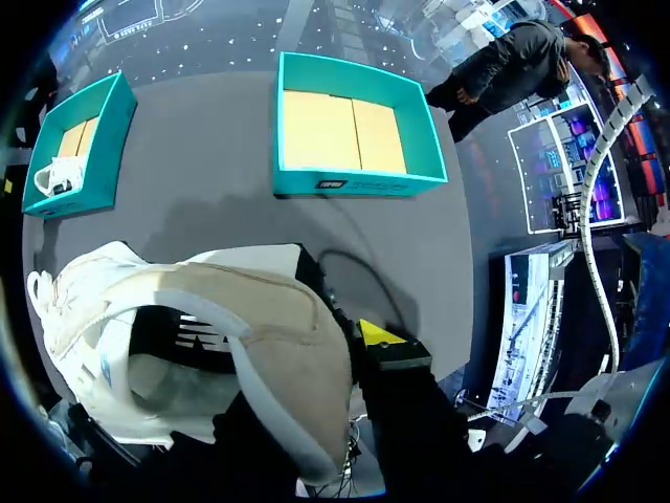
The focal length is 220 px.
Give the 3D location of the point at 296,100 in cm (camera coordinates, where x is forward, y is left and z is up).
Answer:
(47.7, 11.0, 36.0)

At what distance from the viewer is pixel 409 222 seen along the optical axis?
0.577 m

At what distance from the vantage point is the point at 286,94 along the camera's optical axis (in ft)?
1.536

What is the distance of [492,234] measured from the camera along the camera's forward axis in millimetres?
1975

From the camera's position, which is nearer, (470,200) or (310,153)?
(310,153)

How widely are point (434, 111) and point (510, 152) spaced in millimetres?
2937

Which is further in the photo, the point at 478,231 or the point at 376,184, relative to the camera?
the point at 478,231

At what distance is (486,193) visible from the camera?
6.549 feet

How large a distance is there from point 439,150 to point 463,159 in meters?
1.842

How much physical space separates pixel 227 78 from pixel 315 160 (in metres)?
0.358

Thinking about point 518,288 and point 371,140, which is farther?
point 518,288

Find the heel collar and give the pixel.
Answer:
(273, 335)

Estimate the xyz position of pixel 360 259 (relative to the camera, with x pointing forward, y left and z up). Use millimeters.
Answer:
(516, -48, -42)

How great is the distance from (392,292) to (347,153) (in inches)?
14.37

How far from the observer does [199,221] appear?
0.393 m

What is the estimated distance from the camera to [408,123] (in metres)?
0.539

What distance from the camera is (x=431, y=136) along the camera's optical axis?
0.472m

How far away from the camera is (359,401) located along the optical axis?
48.3 cm
